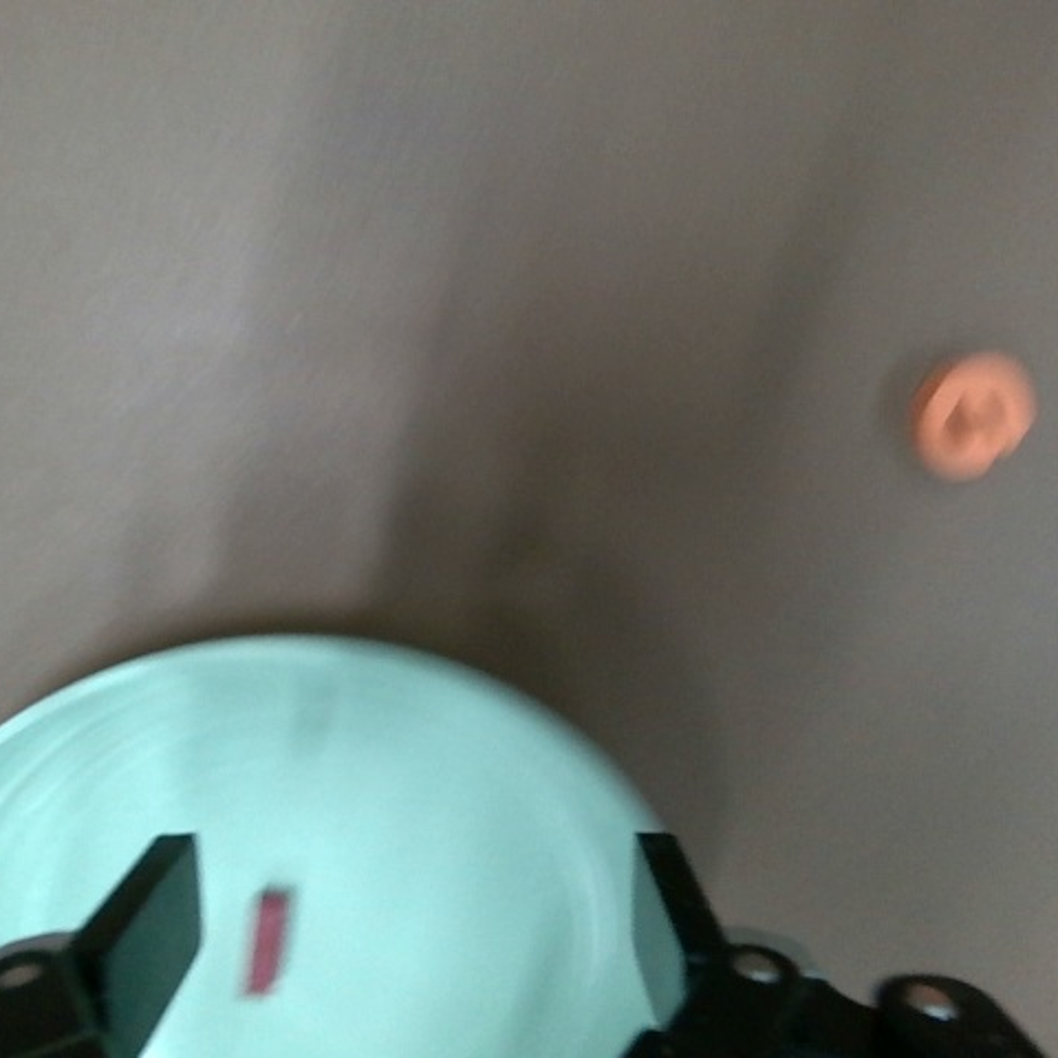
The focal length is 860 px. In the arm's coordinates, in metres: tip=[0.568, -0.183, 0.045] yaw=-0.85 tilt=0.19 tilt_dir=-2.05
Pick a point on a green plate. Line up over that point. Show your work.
Green plate: pixel (444, 827)
Where the gripper would land: (416, 753)
Error right in the image ~ 0.006 m
Error up in the image ~ -0.022 m
Image right, in the arm's axes = (cos(yaw), sin(yaw)) = (cos(-0.85), sin(-0.85)) = (0.660, -0.751)
Image up, in the arm's axes = (-sin(yaw), cos(yaw)) = (0.751, 0.660)
Move = error right * image right + error up * image up = 0.006 * (0.660, -0.751) + (-0.022) * (0.751, 0.660) = (-0.013, -0.019) m
Target = tip + move = (0.568, -0.183) + (-0.013, -0.019) = (0.555, -0.202) m
Distance to move = sqrt((-0.013)**2 + (-0.019)**2) = 0.023 m
Already lined up (within 0.02 m)? 0.023 >= 0.02, so no
